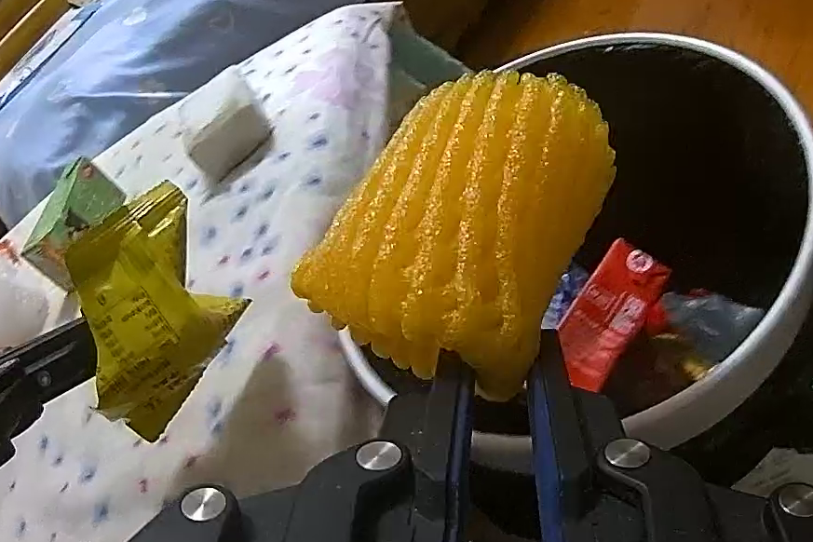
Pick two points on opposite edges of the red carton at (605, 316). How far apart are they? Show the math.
Actual size ≈ 3.2 cm
Opposite edges: (576, 297), (634, 335)
Apparent size = √((634 - 576)² + (335 - 297)²) = 69 px
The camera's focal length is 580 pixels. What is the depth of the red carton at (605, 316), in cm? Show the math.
Depth = focal length × actual size / apparent size = 580 × 3.2 / 69 = 26.9 cm
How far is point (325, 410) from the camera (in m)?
0.18
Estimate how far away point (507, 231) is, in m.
0.11
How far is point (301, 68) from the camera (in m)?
0.35
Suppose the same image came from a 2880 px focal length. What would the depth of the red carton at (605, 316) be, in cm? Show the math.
Depth = focal length × actual size / apparent size = 2880 × 3.2 / 69 = 133.6 cm
